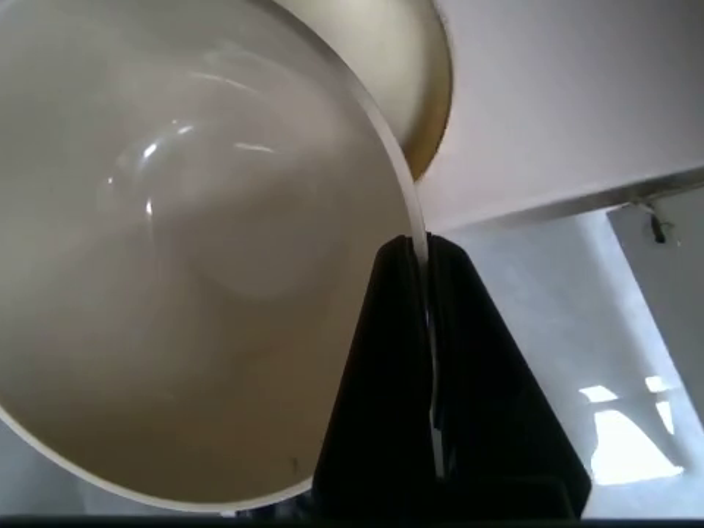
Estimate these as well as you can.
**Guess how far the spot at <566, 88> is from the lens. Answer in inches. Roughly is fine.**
8 in or so.

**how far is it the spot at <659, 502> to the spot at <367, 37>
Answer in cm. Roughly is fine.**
Estimated: 65 cm.

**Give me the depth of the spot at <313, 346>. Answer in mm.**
Approximately 170 mm.

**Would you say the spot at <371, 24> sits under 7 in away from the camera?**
nope

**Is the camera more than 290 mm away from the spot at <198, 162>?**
nope

